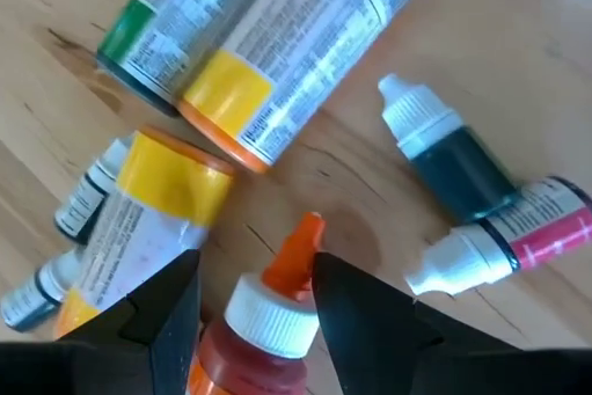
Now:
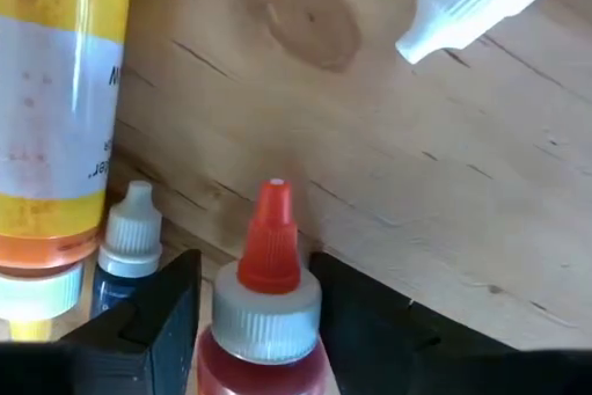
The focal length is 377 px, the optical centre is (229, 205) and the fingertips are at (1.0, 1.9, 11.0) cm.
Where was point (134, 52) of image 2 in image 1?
[219, 228]
